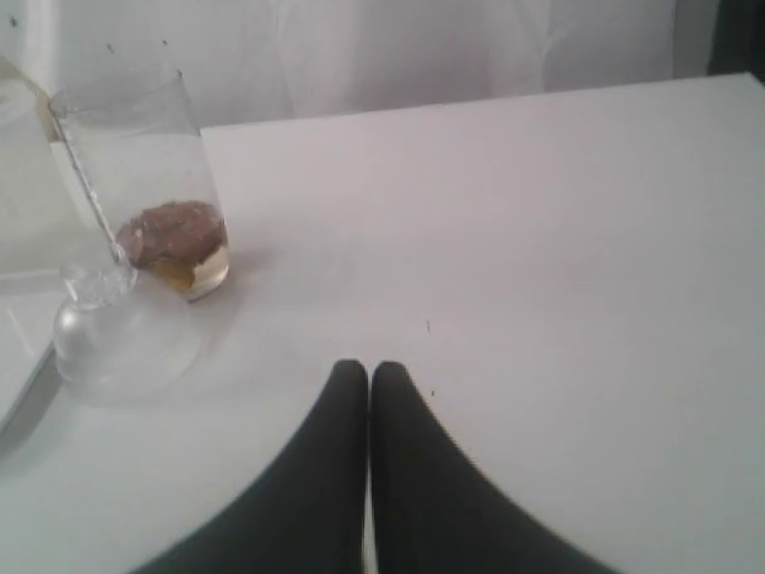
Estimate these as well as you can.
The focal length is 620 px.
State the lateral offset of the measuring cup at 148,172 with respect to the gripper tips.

137 millimetres to the left

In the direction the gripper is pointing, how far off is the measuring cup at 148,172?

~305 millimetres

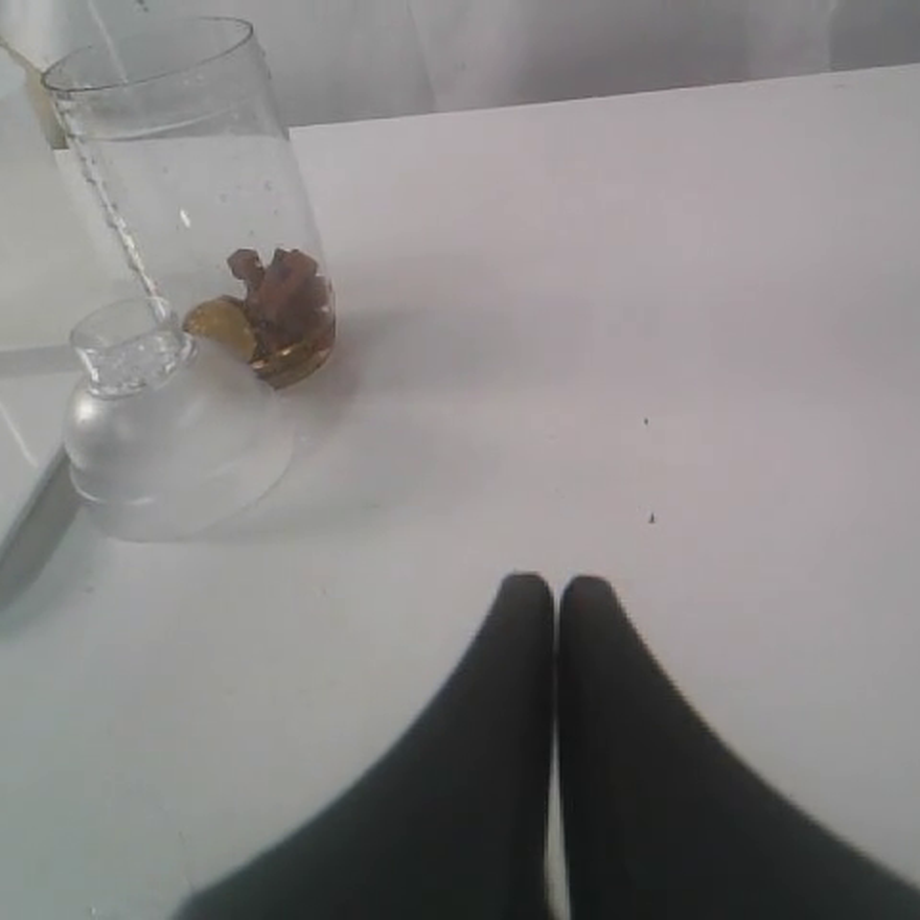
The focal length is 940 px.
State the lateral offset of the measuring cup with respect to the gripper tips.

145 millimetres to the left

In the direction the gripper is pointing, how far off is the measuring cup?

~299 millimetres

